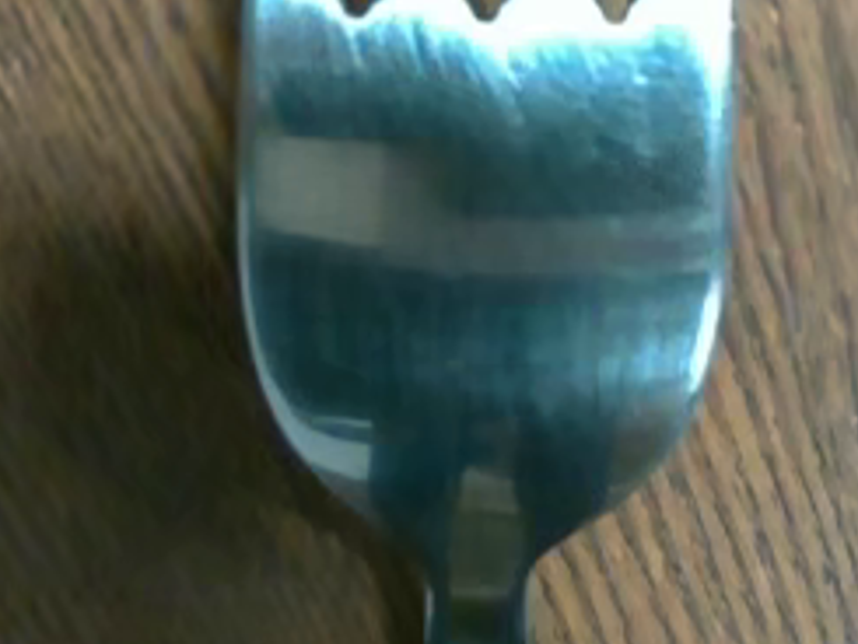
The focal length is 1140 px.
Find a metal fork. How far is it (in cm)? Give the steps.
Location: (485, 159)
Edge pixels: (246, 316), (716, 316)
Size in pixels = 716 - 246 = 470 px
Physical size ≈ 3.1 cm
Depth = focal length · physical size / size in pixels = 1140 · 3.1 / 470 = 7.5 cm
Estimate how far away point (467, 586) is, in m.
0.082
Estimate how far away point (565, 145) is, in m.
0.072
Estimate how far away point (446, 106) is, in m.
0.072
